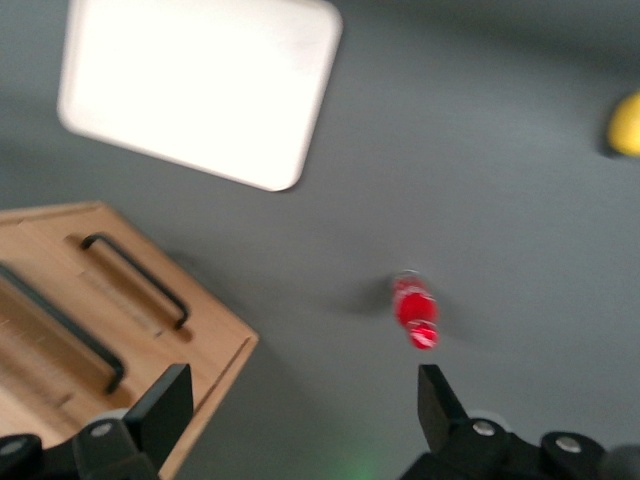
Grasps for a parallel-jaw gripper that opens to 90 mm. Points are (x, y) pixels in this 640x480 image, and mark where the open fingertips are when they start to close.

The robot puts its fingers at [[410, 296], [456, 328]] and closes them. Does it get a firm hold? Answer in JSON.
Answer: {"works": false, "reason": "slips"}

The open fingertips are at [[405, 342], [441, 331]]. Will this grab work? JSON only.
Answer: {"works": true}

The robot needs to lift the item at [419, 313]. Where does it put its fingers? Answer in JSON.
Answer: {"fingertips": [[404, 337], [436, 316]]}

